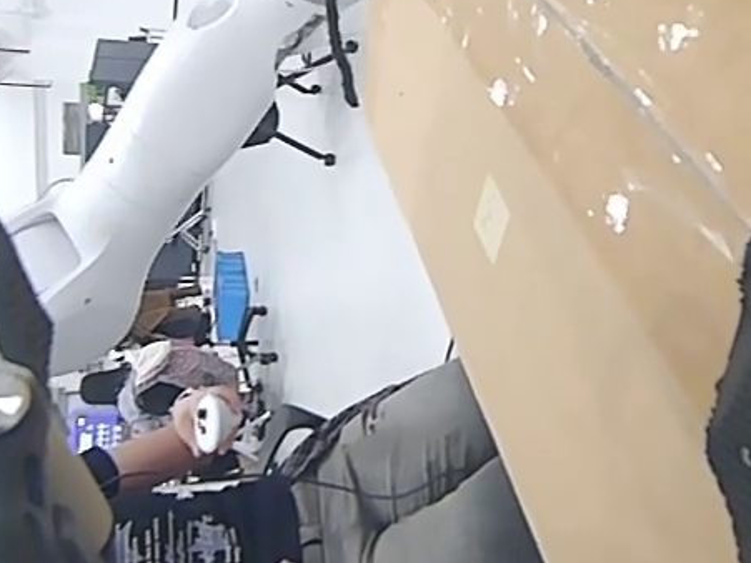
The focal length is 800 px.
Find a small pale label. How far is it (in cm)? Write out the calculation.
Position in the image: (492, 217)
Edge pixels: (492, 179), (492, 262)
Span in pixels = 262 - 179 = 83 px
Actual span ~ 2.4 cm
Distance from the camera = focal length * actual span / span in pixels = 800 * 2.4 / 83 = 23.1 cm
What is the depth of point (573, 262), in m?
0.18
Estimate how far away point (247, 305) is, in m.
4.58
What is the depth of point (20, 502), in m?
0.07
